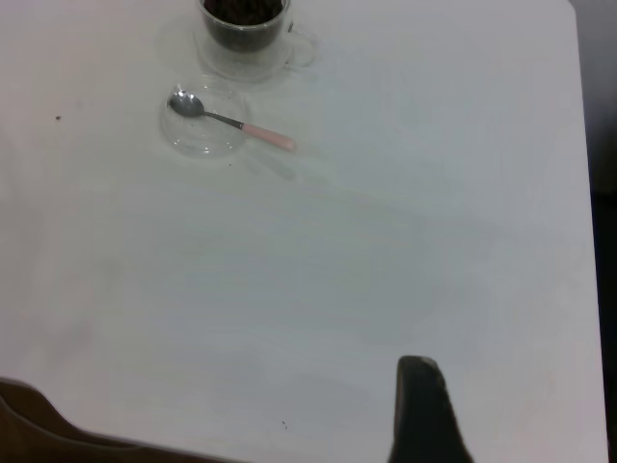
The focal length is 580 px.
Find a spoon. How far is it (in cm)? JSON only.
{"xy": [183, 101], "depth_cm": 57.2}
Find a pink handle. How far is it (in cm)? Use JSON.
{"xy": [283, 142], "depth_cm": 56.6}
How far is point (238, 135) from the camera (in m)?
0.566
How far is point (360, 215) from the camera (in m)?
0.537
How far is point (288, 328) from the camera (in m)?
0.480
